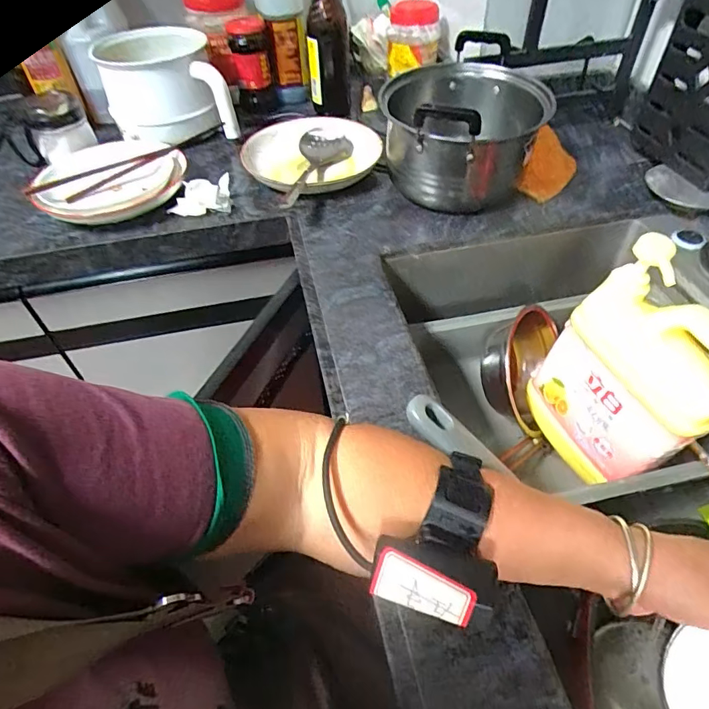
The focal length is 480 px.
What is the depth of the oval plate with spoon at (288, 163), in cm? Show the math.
Edges: (239, 152), (382, 152)
Physical size parallel to the image plane ≈ 21.6 cm
Size in pixels = 382 - 239 = 143 px
Depth = focal length · physical size / size in pixels = 480 · 21.6 / 143 = 72.5 cm
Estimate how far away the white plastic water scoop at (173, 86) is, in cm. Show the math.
Edges: (90, 48), (239, 137)
Physical size parallel to the image plane ≈ 27.6 cm
Size in pixels = √((239 - 90)² + (137 - 48)²) = 174 px
Depth = focal length · physical size / size in pixels = 480 · 27.6 / 174 = 76.1 cm
